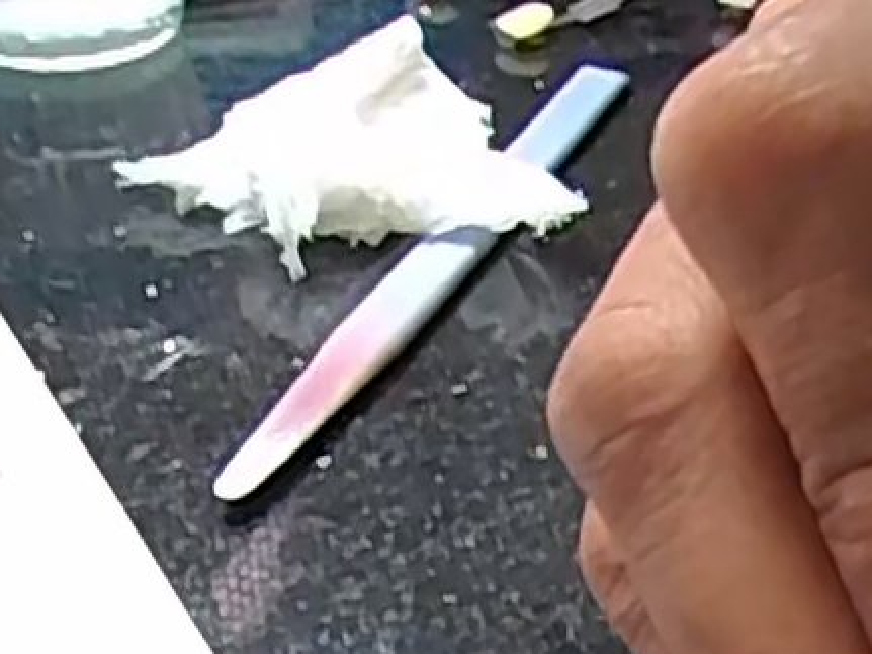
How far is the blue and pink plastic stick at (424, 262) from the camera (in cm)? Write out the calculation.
Opposite edges: (608, 67), (227, 503)
Physical size ≈ 8.8 cm
Apparent size = √((608 - 227)² + (503 - 67)²) = 579 px
Focal length ≈ 1470 px
Distance = focal length × physical size / apparent size = 1470 × 8.8 / 579 = 22.3 cm
